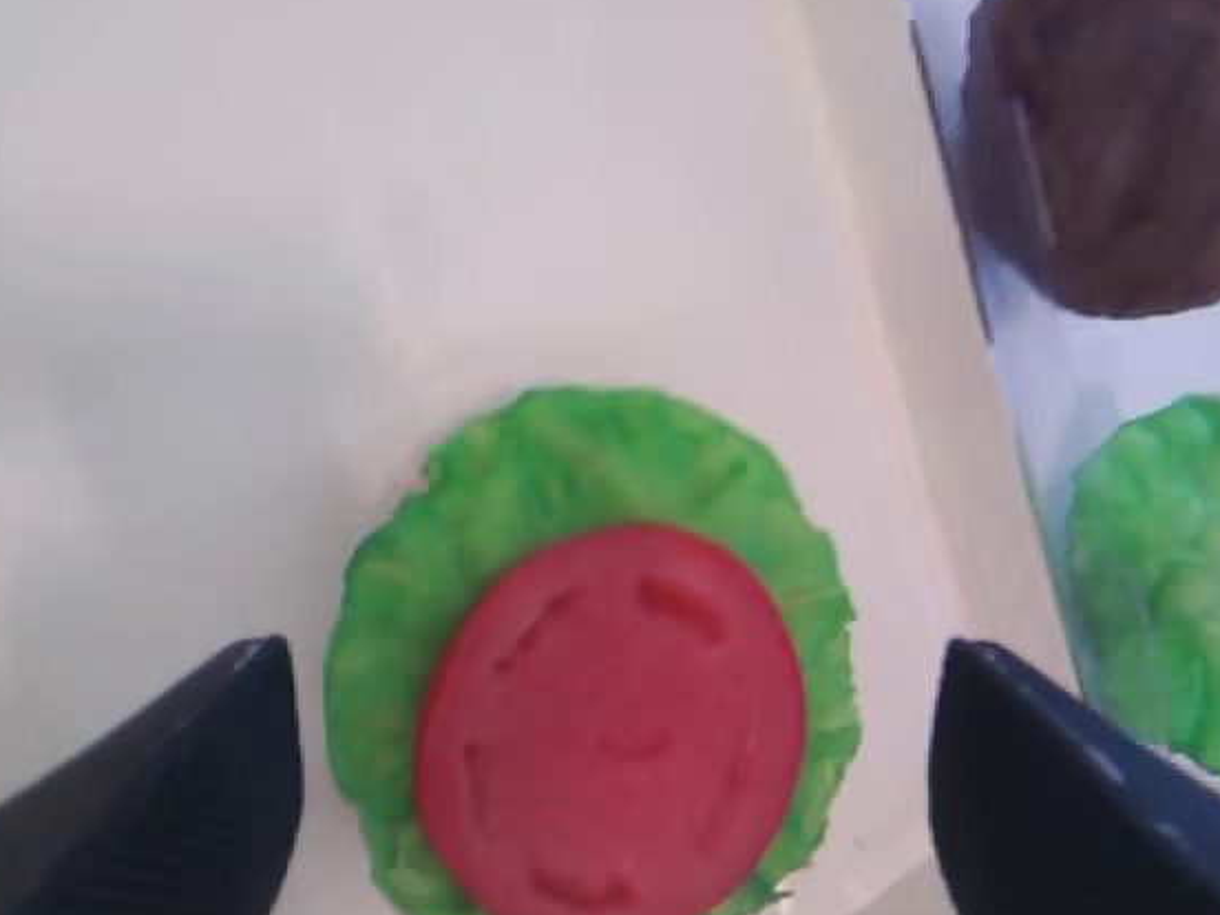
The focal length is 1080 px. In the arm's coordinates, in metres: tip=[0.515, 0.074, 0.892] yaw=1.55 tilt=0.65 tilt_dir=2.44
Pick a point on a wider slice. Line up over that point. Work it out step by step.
Wider slice: at (613, 723)
Spot straight below the gripper: (398, 631)
Gap right in the picture: about 0.034 m
Gap up in the picture: about -0.017 m
Picture right, in the arm's axes = (cos(yaw), sin(yaw)) = (cos(1.55), sin(1.55)) = (0.021, 1.000)
Picture up, in the arm's axes = (-sin(yaw), cos(yaw)) = (-1.000, 0.021)
Move = gap right * picture right + gap up * picture up = 0.034 * (0.021, 1.000) + (-0.017) * (-1.000, 0.021) = (0.018, 0.034) m
Goal = tip + move = (0.515, 0.074) + (0.018, 0.034) = (0.533, 0.108) m
Distance to move = sqrt(0.018^2 + 0.034^2) = 0.038 m
Lined up before the move (within 0.02 m)? 0.038 >= 0.02, so no
